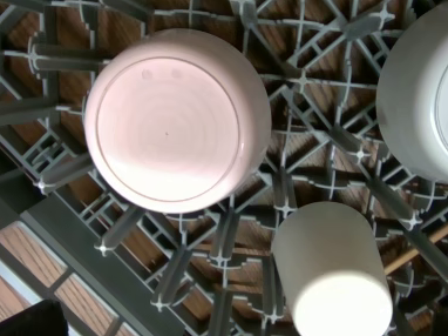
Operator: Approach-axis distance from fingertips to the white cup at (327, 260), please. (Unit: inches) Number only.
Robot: 4.1
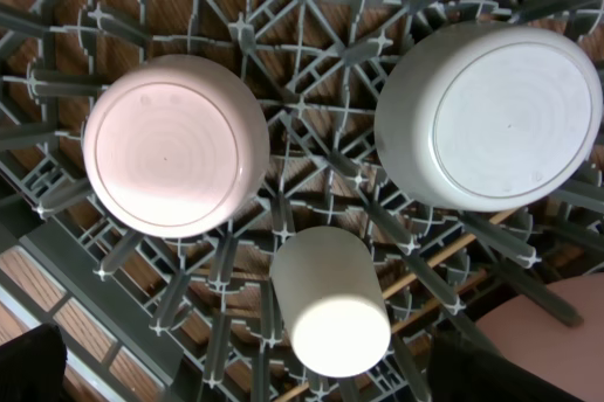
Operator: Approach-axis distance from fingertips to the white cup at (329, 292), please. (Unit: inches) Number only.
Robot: 3.9
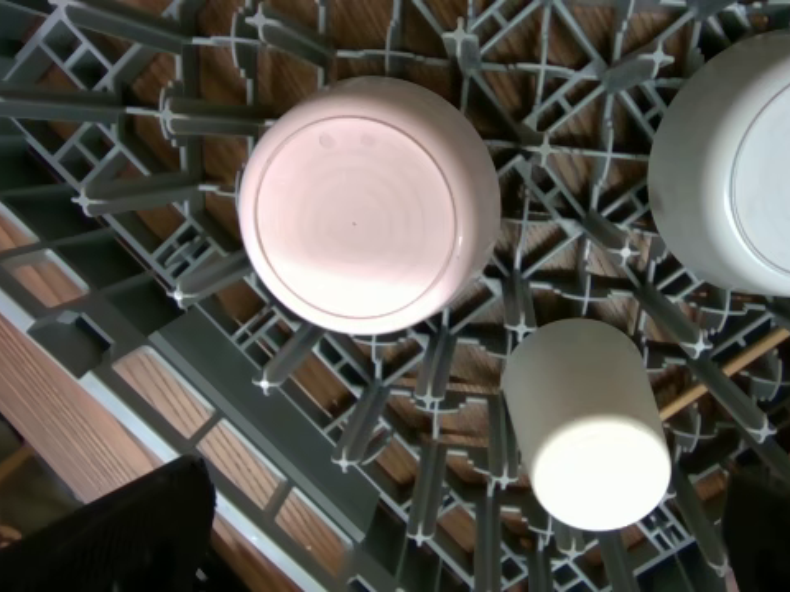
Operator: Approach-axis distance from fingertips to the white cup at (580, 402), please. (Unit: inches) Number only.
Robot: 4.1
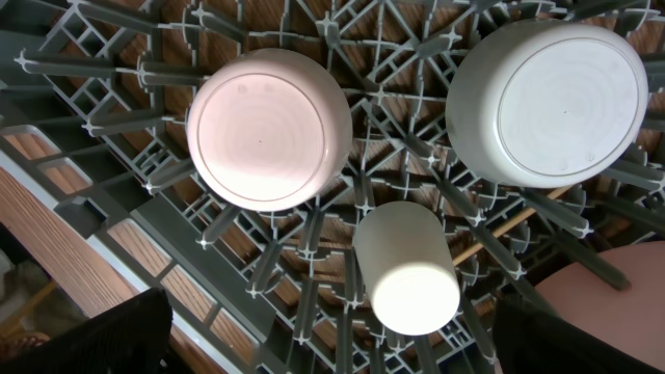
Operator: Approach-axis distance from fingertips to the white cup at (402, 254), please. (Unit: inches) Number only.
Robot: 4.1
